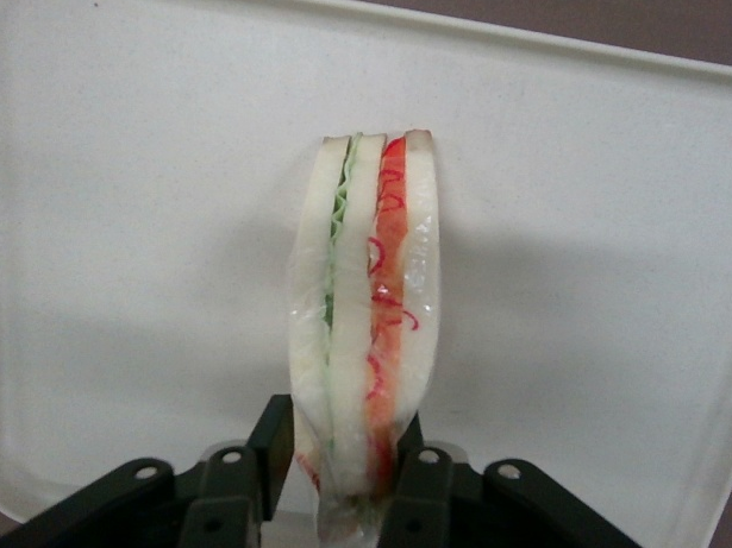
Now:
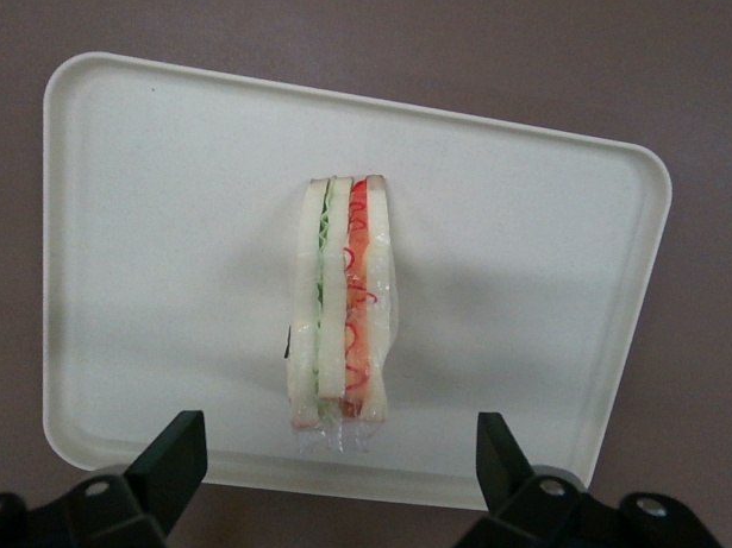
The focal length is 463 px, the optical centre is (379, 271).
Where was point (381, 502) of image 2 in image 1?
out of view
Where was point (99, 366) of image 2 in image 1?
[45, 392]
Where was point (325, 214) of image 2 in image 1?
[343, 187]
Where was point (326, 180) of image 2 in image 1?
[347, 138]
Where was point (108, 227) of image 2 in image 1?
[46, 206]
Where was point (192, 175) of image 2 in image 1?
[157, 132]
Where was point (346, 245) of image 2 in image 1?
[373, 234]
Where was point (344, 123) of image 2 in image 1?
[374, 53]
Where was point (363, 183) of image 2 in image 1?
[401, 142]
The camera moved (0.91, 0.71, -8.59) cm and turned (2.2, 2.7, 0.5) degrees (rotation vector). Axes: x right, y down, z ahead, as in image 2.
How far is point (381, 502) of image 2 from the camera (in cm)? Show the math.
Same point in image 1: out of view, so can't triangulate
Depth ≈ 33.7 cm
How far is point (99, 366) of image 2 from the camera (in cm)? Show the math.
Same point in image 1: (45, 392)
Lens distortion: small
With the camera's turn undone = (45, 392) rotated by (-2.2, -2.7, -0.5) degrees = (8, 419)
Disparity in x = 8 − 99 = -91 px
Pixels from centre = 8 − 379 = -371 px
Depth = (focal length × move right − pixels from centre × move ahead) ÷ disparity = (463 × 0.91 − (-371) × (-8.59)) ÷ (-91) = (421.33 − 3186.89) ÷ (-91) = -2765.56 ÷ (-91) = 30.4 cm
